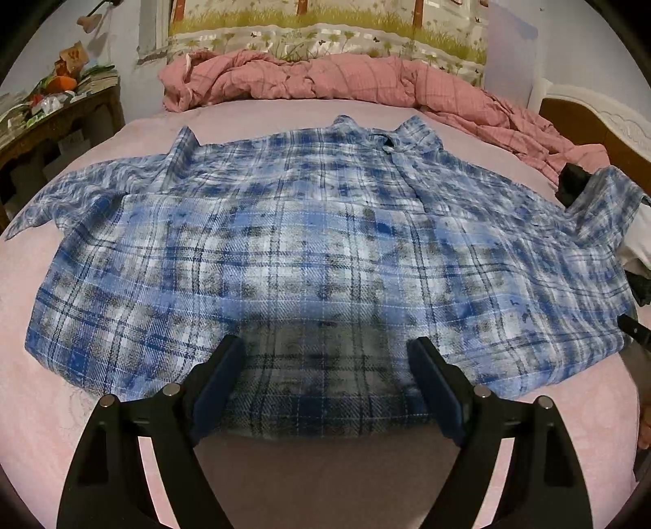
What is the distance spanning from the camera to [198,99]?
24.36 inches

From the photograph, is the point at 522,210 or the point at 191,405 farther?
the point at 522,210

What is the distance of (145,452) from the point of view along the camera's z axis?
7.2cm

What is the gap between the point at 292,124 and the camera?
452mm

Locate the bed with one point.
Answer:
(42, 427)

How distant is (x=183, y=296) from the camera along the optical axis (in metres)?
0.13

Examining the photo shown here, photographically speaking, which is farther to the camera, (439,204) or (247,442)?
(439,204)

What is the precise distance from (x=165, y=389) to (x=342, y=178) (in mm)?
256

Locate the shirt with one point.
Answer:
(325, 252)

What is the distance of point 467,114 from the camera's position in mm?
619

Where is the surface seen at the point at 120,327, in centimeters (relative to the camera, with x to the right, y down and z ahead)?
(-11.8, 3.2, 10.8)

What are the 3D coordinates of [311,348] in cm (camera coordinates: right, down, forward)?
(-0.6, 3.7, 11.8)

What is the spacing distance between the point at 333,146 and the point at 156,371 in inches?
13.52

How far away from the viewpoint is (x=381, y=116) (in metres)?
0.57

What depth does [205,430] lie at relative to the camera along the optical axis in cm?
6.2

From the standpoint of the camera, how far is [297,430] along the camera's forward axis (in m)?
0.09

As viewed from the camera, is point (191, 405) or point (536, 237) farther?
point (536, 237)

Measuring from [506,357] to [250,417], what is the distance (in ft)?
0.48

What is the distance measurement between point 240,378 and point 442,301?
4.87 inches
